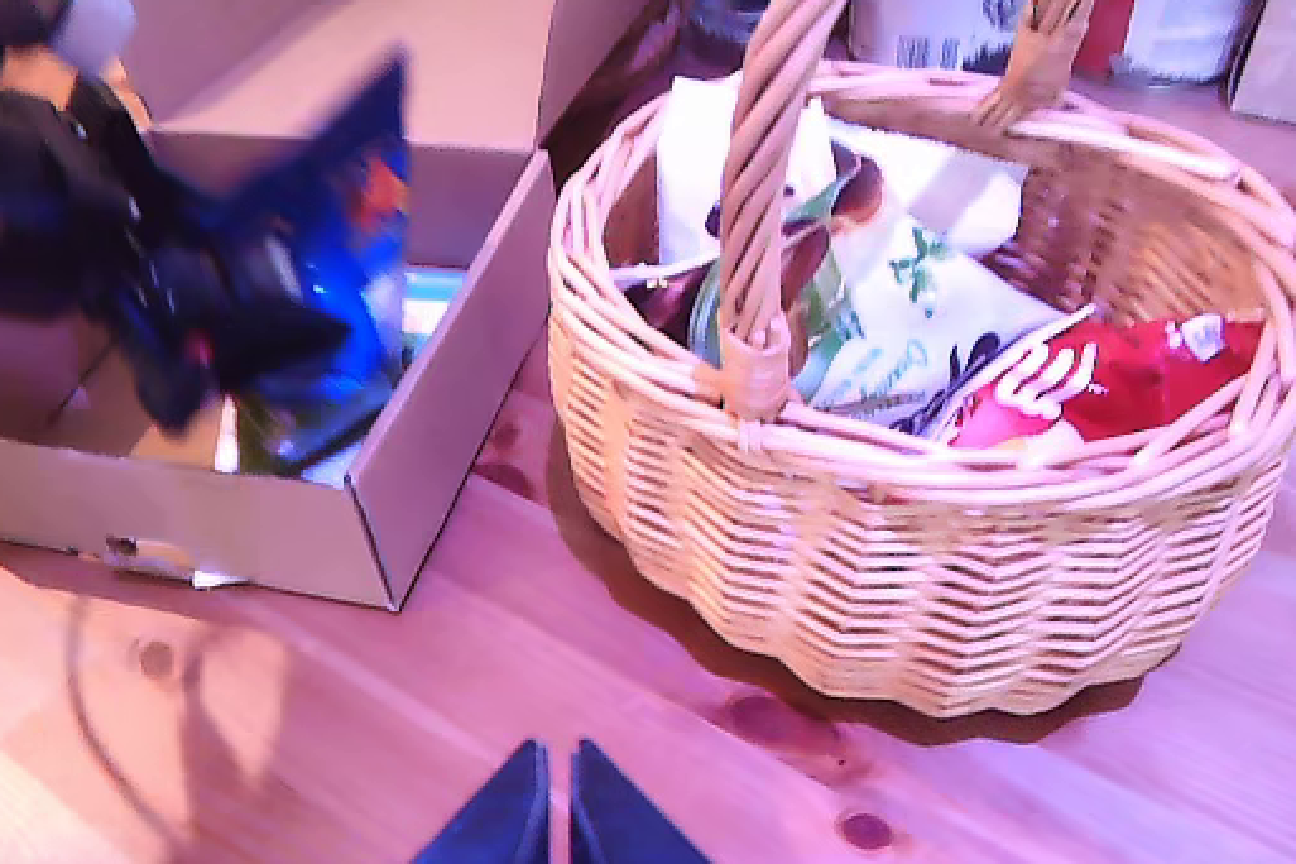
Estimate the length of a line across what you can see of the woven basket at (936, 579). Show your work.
True span ≈ 20.2 cm
Edge pixels: (696, 607), (1142, 118)
Span in pixels = sqrt((1142 - 696)^2 + (607 - 118)^2) = 662 px
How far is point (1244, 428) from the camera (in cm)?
27.0
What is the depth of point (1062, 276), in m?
0.39
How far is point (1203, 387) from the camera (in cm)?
30.8
